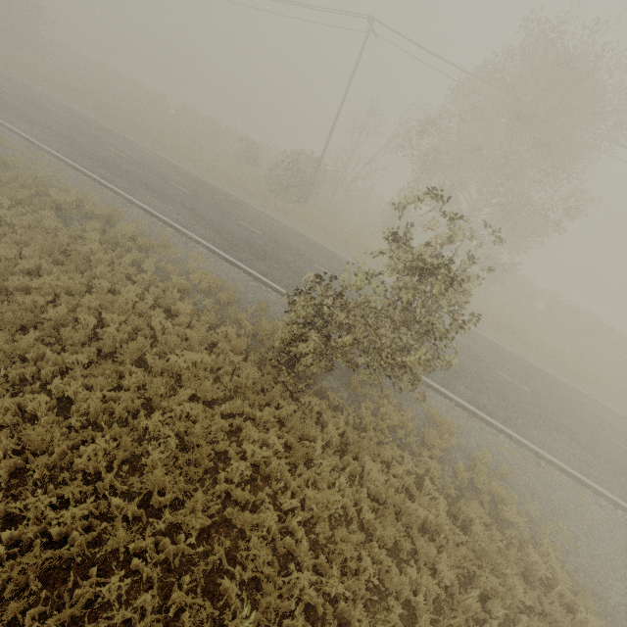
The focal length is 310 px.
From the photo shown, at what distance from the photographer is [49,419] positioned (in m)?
6.26

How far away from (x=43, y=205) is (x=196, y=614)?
44.6 ft

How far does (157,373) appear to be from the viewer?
817 centimetres

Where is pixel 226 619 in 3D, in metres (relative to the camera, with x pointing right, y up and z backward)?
(-1.38, -4.87, -4.99)

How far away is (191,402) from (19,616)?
13.9 feet

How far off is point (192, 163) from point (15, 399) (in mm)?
22365

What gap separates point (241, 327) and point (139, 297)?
3.44m

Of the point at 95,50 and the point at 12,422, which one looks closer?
the point at 12,422

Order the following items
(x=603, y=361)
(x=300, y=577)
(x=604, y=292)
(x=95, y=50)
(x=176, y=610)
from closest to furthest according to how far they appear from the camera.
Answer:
1. (x=176, y=610)
2. (x=300, y=577)
3. (x=603, y=361)
4. (x=604, y=292)
5. (x=95, y=50)

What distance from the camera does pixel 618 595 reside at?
7793mm

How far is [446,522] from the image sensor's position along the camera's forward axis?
7355mm

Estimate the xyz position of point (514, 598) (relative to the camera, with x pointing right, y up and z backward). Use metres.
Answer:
(4.38, -6.20, -6.82)

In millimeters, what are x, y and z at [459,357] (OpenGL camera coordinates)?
(6544, -1948, -14008)

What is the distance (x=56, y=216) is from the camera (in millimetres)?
11383

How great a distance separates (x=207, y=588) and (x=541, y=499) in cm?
955

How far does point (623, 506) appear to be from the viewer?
33.6 ft

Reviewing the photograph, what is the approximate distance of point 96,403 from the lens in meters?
6.68

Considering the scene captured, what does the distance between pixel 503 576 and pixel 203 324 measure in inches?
392

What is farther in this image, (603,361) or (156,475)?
(603,361)

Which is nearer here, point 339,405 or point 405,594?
point 405,594

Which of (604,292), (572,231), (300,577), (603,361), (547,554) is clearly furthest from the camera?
(572,231)

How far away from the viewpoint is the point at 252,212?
1939 centimetres
